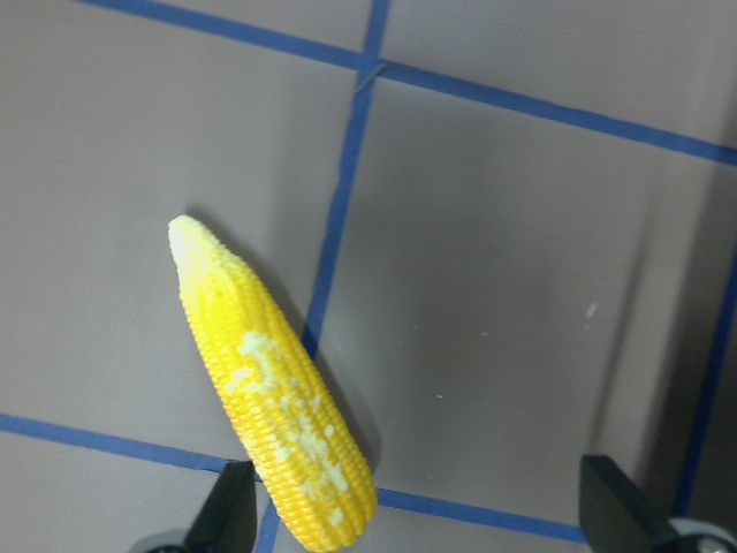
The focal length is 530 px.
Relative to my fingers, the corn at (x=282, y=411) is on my left.
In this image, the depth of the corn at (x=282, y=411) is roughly 0.26 m.
